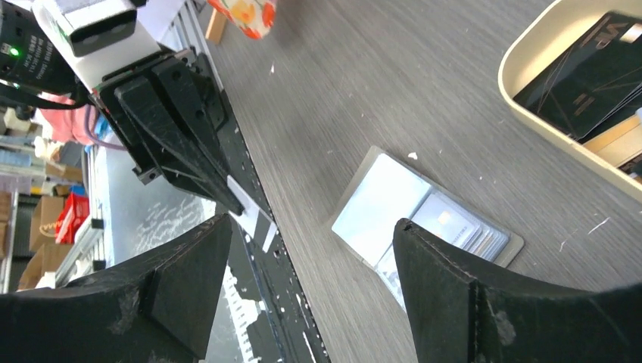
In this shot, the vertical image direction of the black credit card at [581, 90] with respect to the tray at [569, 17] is down.
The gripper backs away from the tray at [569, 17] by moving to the left.
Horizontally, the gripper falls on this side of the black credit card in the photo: left
